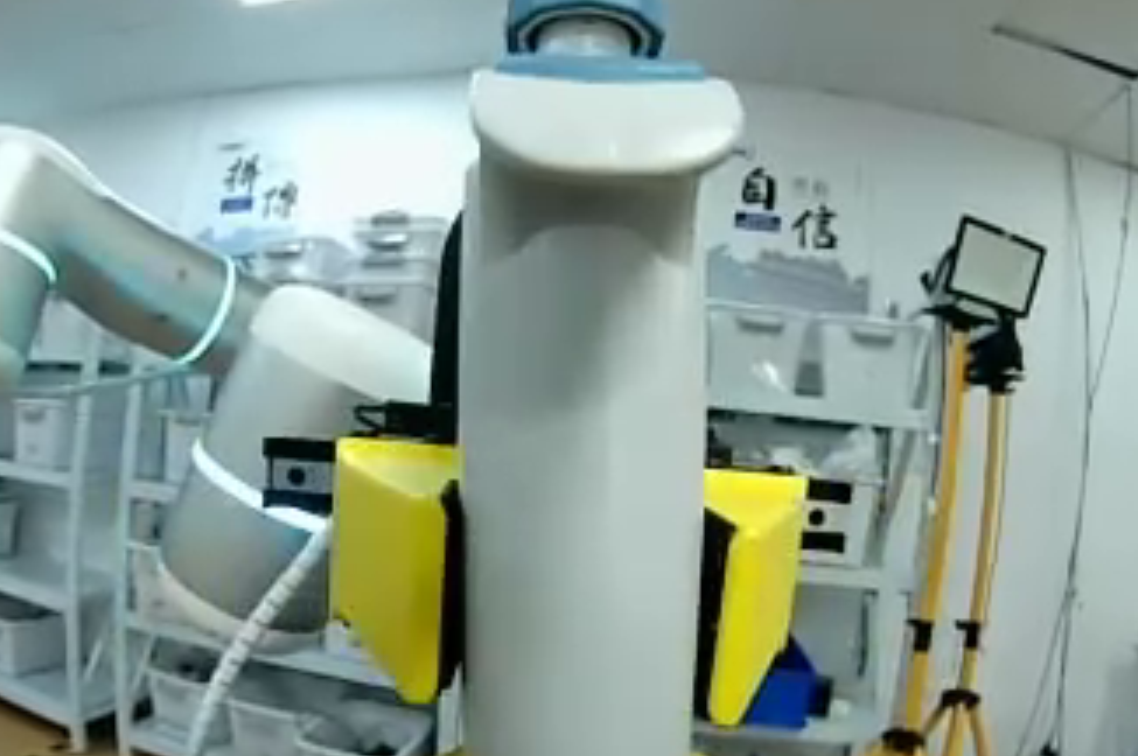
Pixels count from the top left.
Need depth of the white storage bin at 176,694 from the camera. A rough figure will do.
Maybe 2069 mm.

